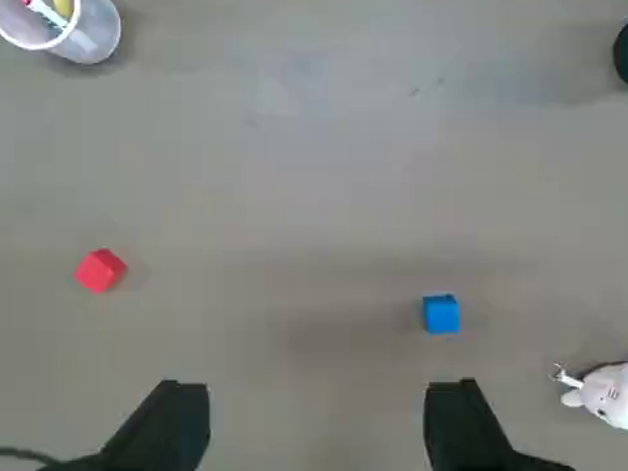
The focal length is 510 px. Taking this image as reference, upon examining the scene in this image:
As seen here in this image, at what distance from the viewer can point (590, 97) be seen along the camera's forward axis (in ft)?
1.817

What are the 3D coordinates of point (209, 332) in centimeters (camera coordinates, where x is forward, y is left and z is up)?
(62.8, 12.5, -11.9)

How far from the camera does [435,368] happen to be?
24.32 inches

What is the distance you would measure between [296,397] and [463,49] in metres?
0.460

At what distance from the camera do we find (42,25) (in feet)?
1.760

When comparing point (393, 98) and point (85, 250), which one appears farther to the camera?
point (85, 250)

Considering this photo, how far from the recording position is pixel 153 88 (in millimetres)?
586

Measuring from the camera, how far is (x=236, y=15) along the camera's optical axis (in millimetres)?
567

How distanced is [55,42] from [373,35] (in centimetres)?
31.9

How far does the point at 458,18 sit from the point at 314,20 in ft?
0.528

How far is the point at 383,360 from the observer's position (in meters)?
0.620

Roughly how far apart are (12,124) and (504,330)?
62.7 cm

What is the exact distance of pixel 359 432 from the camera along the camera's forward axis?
63.8 centimetres

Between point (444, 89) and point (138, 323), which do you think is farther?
point (138, 323)

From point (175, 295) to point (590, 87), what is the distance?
54.3 cm

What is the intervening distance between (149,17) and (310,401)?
0.488 metres

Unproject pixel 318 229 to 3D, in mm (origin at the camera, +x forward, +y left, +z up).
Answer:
(600, -6, 7)

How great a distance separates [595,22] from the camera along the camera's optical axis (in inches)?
21.29

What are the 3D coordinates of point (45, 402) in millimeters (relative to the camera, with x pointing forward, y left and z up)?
(657, 334, -208)

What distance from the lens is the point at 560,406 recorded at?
61.5 centimetres

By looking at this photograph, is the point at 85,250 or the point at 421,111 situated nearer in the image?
the point at 421,111
